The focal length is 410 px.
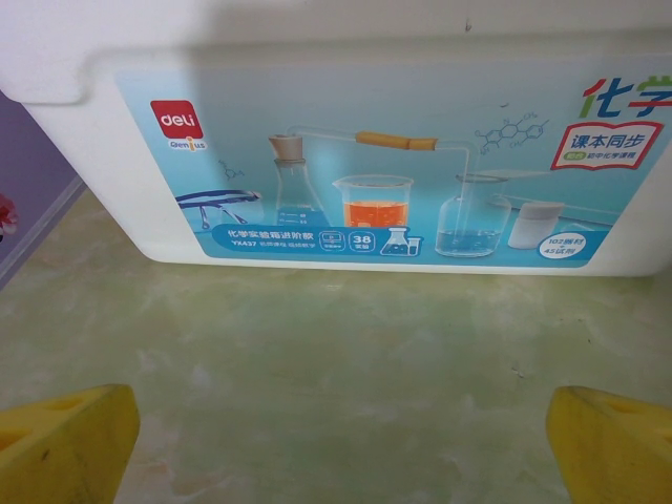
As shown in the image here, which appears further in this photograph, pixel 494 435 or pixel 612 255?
pixel 612 255

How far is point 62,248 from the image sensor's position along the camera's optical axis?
0.246 metres

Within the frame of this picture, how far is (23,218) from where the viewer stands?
0.316 meters

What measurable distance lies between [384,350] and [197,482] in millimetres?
91

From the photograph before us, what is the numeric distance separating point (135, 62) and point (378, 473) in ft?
0.536

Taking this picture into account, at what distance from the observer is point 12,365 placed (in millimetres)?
194

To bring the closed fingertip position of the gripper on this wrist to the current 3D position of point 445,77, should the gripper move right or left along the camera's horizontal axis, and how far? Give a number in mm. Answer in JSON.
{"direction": "right", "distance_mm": 32}

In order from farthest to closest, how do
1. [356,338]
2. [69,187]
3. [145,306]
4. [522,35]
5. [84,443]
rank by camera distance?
[69,187] > [145,306] > [356,338] > [522,35] > [84,443]

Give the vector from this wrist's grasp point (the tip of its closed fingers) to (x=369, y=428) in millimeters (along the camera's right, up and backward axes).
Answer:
(12, -41, -68)

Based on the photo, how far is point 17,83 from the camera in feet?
0.453

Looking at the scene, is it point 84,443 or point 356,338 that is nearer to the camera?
point 84,443

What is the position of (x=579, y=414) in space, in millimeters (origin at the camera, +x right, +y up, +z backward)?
(49, -33, -82)

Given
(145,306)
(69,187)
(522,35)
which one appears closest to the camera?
(522,35)

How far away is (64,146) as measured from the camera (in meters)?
0.161

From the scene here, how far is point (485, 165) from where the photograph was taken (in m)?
0.147

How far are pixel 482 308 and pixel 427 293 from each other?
0.026m

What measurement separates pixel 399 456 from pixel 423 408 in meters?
0.021

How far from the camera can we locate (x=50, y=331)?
20.6cm

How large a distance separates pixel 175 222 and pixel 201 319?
0.050 metres

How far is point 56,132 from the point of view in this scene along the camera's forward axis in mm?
155

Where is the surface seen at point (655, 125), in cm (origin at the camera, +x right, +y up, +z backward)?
(10.1, 4.0, -12.9)

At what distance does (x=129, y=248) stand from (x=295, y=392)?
13.8 centimetres

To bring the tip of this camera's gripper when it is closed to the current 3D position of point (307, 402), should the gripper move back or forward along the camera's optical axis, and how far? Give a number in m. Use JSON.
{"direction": "forward", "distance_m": 0.077}

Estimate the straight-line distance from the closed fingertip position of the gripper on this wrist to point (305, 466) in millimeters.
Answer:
81

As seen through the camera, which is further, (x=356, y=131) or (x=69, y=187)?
(x=69, y=187)

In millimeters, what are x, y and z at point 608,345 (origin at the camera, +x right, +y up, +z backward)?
(119, -41, -179)

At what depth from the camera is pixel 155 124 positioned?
14.6 centimetres
